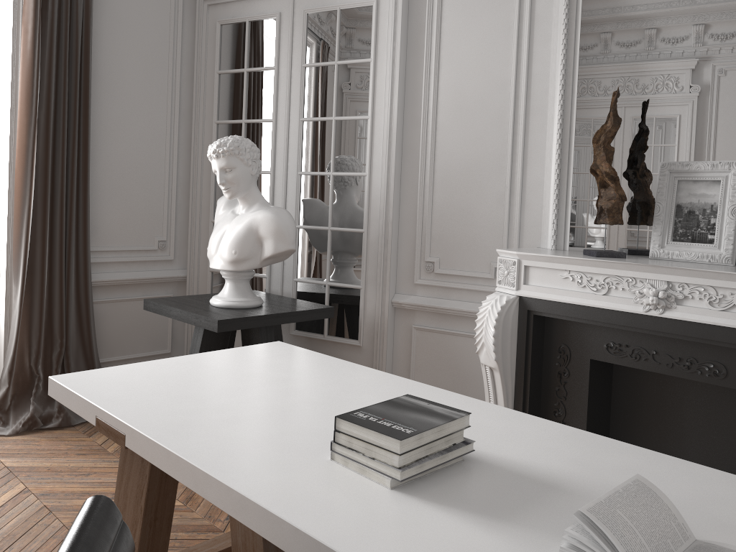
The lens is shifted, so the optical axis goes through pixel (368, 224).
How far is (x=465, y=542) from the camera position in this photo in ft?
3.61

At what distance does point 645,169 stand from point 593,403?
3.55ft

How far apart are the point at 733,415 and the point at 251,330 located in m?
2.28

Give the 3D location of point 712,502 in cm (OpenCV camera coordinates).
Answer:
(70, 57, 130)

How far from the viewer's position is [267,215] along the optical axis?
10.9 feet

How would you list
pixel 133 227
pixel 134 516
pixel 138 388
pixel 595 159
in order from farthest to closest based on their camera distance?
pixel 133 227, pixel 595 159, pixel 138 388, pixel 134 516

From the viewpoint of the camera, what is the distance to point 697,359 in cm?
249

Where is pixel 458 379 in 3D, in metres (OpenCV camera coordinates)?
(0.50, 0.86, 3.52)

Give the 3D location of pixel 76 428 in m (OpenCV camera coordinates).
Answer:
(-1.64, 1.15, 3.57)

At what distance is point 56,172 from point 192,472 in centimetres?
289

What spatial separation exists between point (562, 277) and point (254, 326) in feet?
4.90

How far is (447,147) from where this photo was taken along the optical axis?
3549 mm

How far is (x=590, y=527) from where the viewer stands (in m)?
1.03

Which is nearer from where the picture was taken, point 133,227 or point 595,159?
point 595,159

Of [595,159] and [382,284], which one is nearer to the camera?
[595,159]

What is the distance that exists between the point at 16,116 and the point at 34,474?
6.43 ft

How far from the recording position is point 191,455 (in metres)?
1.42

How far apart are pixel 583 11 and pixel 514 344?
165 cm

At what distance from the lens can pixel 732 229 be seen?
8.48 ft

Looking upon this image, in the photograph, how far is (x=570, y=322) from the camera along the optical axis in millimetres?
2865

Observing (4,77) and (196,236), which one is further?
(196,236)

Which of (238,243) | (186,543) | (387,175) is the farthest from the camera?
(387,175)

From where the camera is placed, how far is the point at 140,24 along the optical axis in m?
4.15
